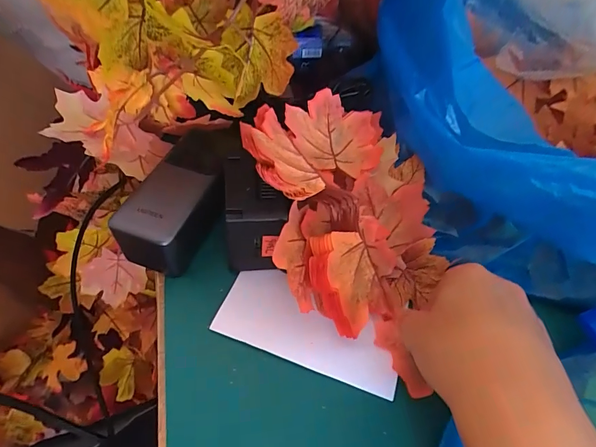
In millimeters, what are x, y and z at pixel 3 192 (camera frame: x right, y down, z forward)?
(-604, -63, 747)

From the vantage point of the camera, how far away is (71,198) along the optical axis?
367 mm

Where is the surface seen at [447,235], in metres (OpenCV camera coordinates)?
(0.137, 0.011, 0.334)

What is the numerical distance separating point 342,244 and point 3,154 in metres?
0.78

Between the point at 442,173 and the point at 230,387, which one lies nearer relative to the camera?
the point at 230,387

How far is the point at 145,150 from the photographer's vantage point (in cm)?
33.1

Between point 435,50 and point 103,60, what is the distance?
11.04 inches

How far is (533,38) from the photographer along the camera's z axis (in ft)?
1.11

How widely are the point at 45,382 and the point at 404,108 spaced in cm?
78.5

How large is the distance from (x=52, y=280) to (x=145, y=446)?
0.32 metres

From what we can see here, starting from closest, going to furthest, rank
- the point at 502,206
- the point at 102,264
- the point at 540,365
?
1. the point at 540,365
2. the point at 502,206
3. the point at 102,264

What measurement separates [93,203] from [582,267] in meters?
0.46

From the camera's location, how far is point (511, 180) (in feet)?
0.84

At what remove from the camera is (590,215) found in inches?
9.52

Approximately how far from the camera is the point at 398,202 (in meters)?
0.32

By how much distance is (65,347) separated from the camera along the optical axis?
0.68 m

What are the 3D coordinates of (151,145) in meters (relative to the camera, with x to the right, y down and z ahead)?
(-0.136, -0.073, 0.339)

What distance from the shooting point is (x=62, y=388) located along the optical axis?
26.92 inches

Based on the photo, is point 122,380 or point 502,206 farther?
point 122,380

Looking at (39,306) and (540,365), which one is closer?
(540,365)

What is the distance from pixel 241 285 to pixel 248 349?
0.06m

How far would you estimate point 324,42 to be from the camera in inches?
19.23

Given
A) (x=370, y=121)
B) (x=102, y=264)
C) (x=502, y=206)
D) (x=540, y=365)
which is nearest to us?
(x=540, y=365)
